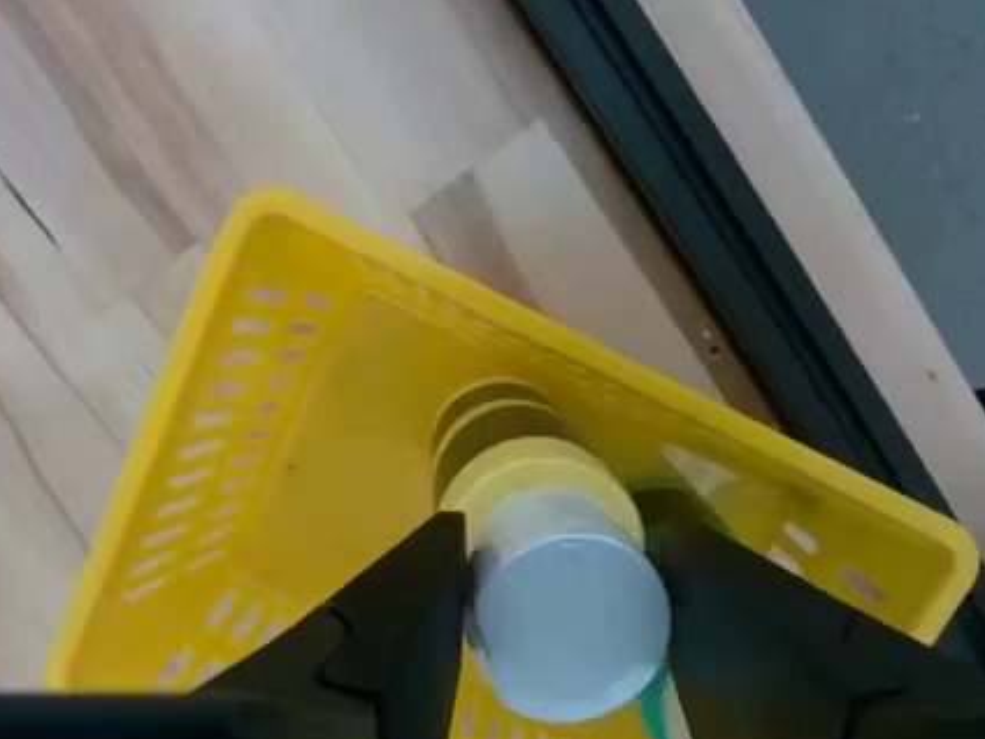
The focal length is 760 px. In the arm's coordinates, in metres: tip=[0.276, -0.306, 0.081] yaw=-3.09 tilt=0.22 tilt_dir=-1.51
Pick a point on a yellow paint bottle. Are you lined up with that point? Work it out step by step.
Yellow paint bottle: at (551, 584)
Spot straight below the gripper: (566, 545)
Offset right in the image ≈ -0.004 m
Offset up in the image ≈ 0.001 m
Image right, in the arm's axes = (cos(yaw), sin(yaw)) = (cos(-3.09), sin(-3.09)) = (-0.999, -0.052)
Image up, in the arm's axes = (-sin(yaw), cos(yaw)) = (0.052, -0.999)
Move = offset right * image right + offset up * image up = -0.004 * (-0.999, -0.052) + 0.001 * (0.052, -0.999) = (0.004, -0.001) m
Goal = tip + move = (0.276, -0.306) + (0.004, -0.001) = (0.280, -0.307) m
Length of the move = sqrt(0.004^2 + (-0.001)^2) = 0.004 m
Lined up (within 0.02 m)? 0.004 < 0.02, so yes
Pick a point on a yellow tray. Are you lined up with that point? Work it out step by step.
Yellow tray: at (217, 435)
Spot straight below the gripper: (566, 545)
Offset right in the image ≈ -0.070 m
Offset up in the image ≈ 0.008 m
Image right, in the arm's axes = (cos(yaw), sin(yaw)) = (cos(-3.09), sin(-3.09)) = (-0.999, -0.052)
Image up, in the arm's axes = (-sin(yaw), cos(yaw)) = (0.052, -0.999)
Move = offset right * image right + offset up * image up = -0.070 * (-0.999, -0.052) + 0.008 * (0.052, -0.999) = (0.070, -0.004) m
Goal = tip + move = (0.276, -0.306) + (0.070, -0.004) = (0.346, -0.310) m
Length of the move = sqrt(0.070^2 + (-0.004)^2) = 0.070 m
Lined up (within 0.02 m)? 0.070 >= 0.02, so no
